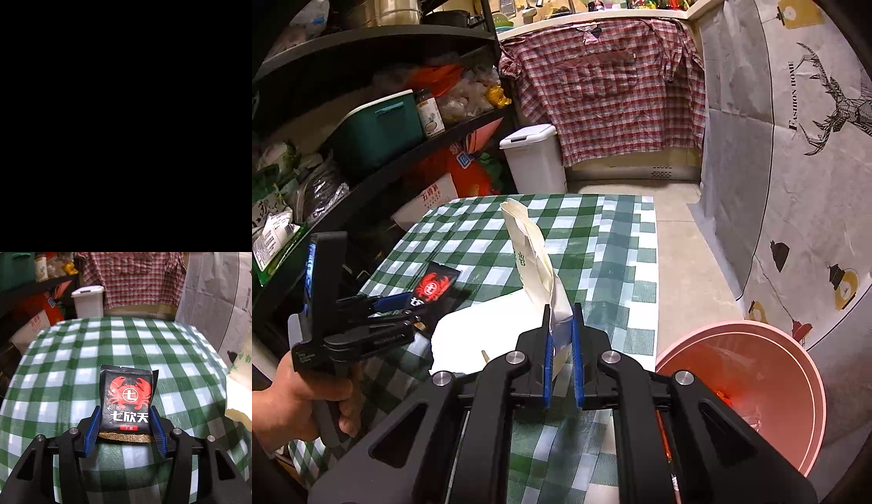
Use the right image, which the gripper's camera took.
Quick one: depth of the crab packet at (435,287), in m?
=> 0.25 meters, roughly.
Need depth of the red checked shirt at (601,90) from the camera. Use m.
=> It's about 0.78 meters away.
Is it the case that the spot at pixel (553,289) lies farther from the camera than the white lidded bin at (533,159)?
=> No
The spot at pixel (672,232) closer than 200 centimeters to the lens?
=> Yes
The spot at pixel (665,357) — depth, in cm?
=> The spot at pixel (665,357) sits about 21 centimeters away.
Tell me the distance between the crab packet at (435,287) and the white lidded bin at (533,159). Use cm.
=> ~70 centimeters
